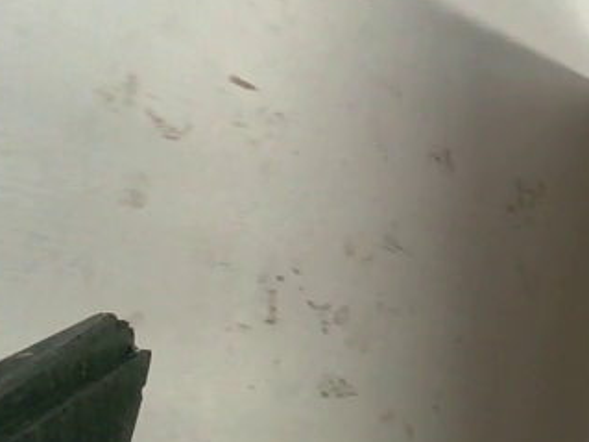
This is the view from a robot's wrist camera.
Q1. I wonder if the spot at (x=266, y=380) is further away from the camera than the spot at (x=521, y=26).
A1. no

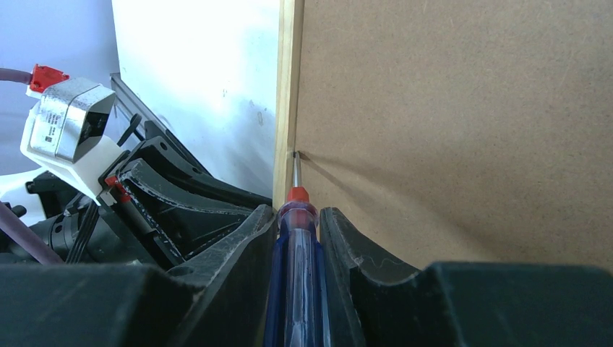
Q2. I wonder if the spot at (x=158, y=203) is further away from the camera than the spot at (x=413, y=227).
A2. yes

